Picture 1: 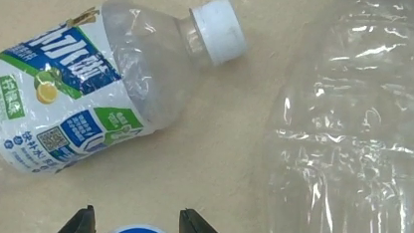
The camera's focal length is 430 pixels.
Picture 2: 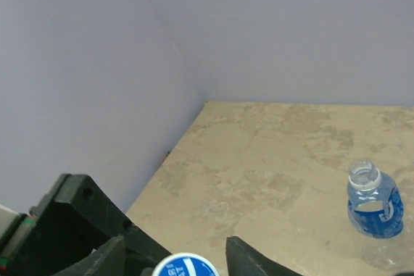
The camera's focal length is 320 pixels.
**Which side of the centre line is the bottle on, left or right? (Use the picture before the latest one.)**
left

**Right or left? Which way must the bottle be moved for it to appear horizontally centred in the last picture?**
left

